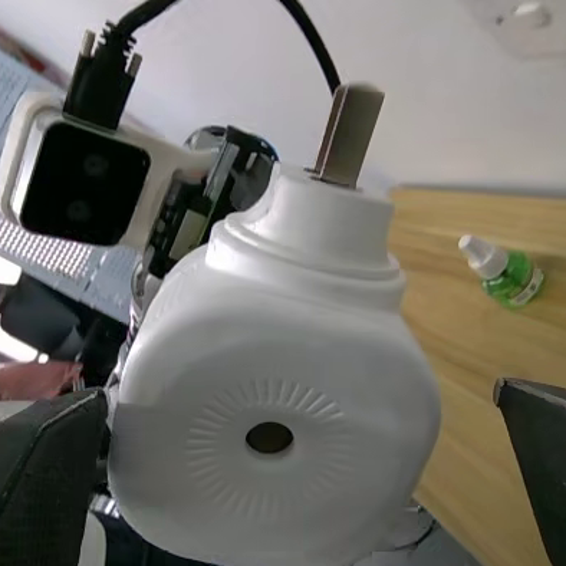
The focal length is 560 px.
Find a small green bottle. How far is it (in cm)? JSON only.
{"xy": [510, 279], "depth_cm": 51.0}
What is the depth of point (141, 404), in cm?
9.5
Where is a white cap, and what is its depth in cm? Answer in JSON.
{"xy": [489, 259], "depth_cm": 50.0}
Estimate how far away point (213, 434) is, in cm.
9.8
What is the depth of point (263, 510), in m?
0.105
